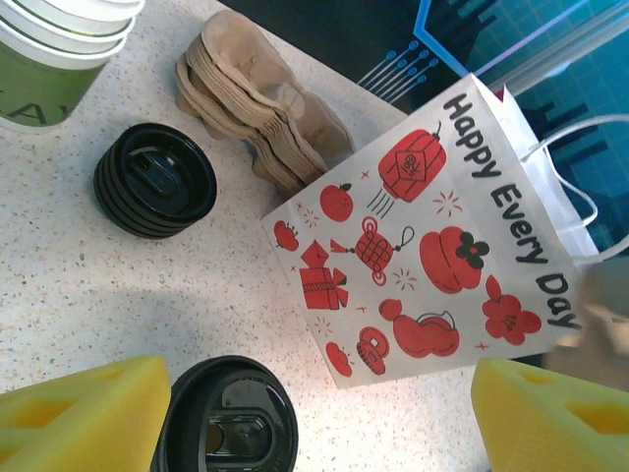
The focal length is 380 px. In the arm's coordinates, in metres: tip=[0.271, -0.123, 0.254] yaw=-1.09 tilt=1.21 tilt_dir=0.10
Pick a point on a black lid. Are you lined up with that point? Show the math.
Black lid: at (230, 420)
Going straight down, the gripper lands at: (56, 438)
Offset right in the picture ≈ 0.053 m
Offset up in the picture ≈ 0.006 m
Picture right, in the arm's axes = (cos(yaw), sin(yaw)) = (cos(-1.09), sin(-1.09)) = (0.462, -0.887)
Picture up, in the arm's axes = (-sin(yaw), cos(yaw)) = (0.887, 0.462)
Move = offset right × picture right + offset up × picture up = 0.053 × (0.462, -0.887) + 0.006 × (0.887, 0.462) = (0.030, -0.044) m
New position = tip + move = (0.271, -0.123) + (0.030, -0.044) = (0.301, -0.167) m
Length of the move = √(0.030² + (-0.044)²) = 0.053 m
Lined up (within 0.02 m)? 0.053 ≥ 0.02, so no
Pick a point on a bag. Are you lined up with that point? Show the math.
Bag: at (427, 263)
Going straight down, the gripper lands at: (56, 438)
Offset right in the picture ≈ 0.197 m
Offset up in the picture ≈ 0.138 m
Picture right, in the arm's axes = (cos(yaw), sin(yaw)) = (cos(-1.09), sin(-1.09)) = (0.462, -0.887)
Picture up, in the arm's axes = (-sin(yaw), cos(yaw)) = (0.887, 0.462)
Move = offset right × picture right + offset up × picture up = 0.197 × (0.462, -0.887) + 0.138 × (0.887, 0.462) = (0.213, -0.111) m
New position = tip + move = (0.271, -0.123) + (0.213, -0.111) = (0.484, -0.234) m
Length of the move = √(0.213² + (-0.111)²) = 0.240 m
Lined up (within 0.02 m)? 0.240 ≥ 0.02, so no
